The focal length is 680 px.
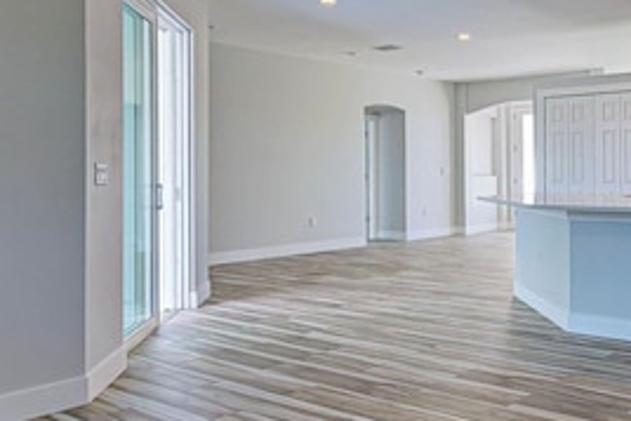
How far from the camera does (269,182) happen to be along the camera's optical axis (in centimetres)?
937

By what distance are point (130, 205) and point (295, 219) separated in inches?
186

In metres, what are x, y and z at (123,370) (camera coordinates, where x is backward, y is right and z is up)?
(-4.33, -1.06, -0.91)

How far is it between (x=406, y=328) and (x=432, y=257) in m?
4.09

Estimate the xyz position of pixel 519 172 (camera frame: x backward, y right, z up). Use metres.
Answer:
(-13.09, 4.09, 0.75)

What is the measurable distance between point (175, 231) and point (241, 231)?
300 centimetres

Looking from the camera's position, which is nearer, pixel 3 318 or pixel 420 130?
pixel 3 318

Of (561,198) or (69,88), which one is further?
(561,198)

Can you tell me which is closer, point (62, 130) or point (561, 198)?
point (62, 130)

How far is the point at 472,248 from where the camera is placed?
9924 millimetres

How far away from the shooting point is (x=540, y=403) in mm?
3275

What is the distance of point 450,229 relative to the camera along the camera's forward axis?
12103mm

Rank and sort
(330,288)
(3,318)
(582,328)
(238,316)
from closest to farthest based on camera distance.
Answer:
(3,318) < (582,328) < (238,316) < (330,288)

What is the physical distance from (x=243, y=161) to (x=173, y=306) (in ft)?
10.9

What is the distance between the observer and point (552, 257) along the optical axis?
4.99 metres

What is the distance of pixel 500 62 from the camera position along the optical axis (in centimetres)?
964

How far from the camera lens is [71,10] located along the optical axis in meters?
3.59

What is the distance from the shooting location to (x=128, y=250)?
5.01 meters

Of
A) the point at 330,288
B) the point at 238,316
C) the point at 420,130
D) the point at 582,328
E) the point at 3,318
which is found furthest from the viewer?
the point at 420,130

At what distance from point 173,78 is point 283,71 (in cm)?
360

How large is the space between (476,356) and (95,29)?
286 centimetres

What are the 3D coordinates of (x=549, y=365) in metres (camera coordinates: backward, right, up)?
(-3.85, 1.37, -0.90)

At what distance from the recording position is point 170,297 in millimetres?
6086
